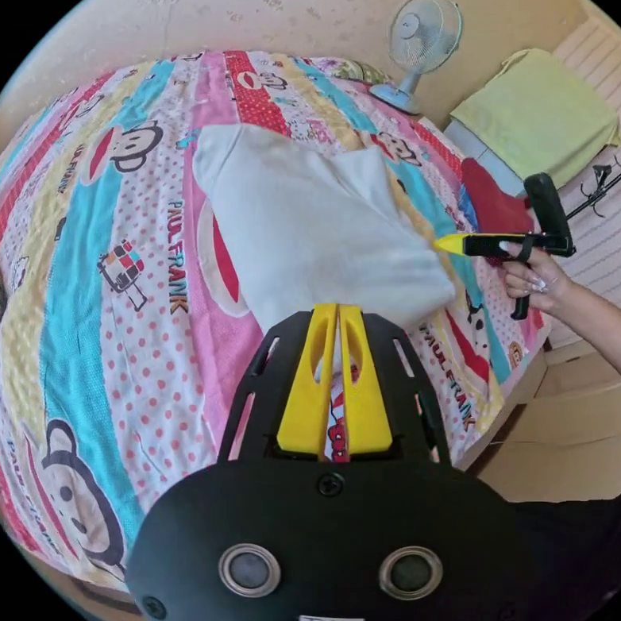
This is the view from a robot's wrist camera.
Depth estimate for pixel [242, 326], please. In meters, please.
It's roughly 0.218 meters from the lens.
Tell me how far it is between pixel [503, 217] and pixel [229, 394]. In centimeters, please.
The distance is about 65.0 centimeters.
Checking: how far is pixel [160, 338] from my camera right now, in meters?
Somewhere near 0.196 meters.
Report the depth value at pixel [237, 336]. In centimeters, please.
Estimated at 21.3 centimeters.
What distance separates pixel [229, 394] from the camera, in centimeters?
I'd estimate 18.4 centimeters.
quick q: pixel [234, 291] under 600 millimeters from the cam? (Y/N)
Y.
